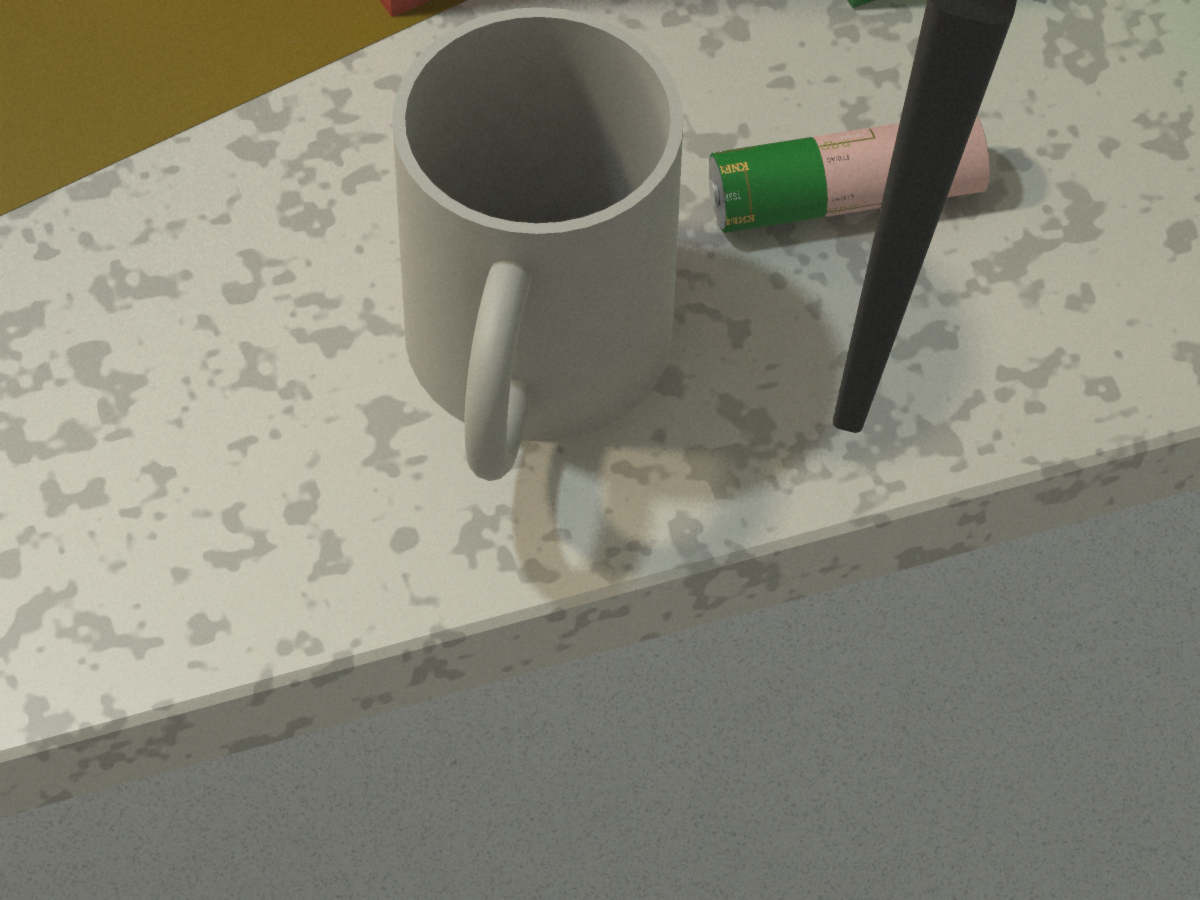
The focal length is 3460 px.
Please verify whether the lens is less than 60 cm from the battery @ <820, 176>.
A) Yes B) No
B) No
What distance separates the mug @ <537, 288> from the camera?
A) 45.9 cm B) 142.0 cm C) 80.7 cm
C) 80.7 cm
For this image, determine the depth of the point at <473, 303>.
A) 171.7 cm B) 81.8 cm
B) 81.8 cm
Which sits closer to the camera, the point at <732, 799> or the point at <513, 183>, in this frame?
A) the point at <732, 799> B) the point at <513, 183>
B) the point at <513, 183>
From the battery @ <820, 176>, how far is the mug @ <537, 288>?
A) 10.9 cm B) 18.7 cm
A) 10.9 cm
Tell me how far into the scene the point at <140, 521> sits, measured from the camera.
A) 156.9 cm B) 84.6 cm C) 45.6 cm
B) 84.6 cm
